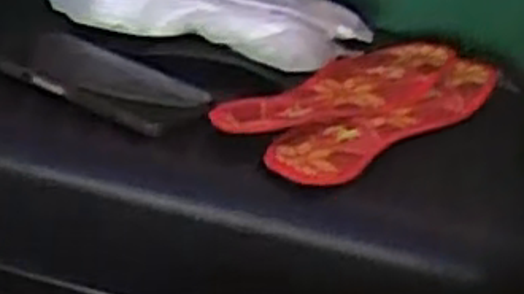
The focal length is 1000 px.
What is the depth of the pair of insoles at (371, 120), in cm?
73.0
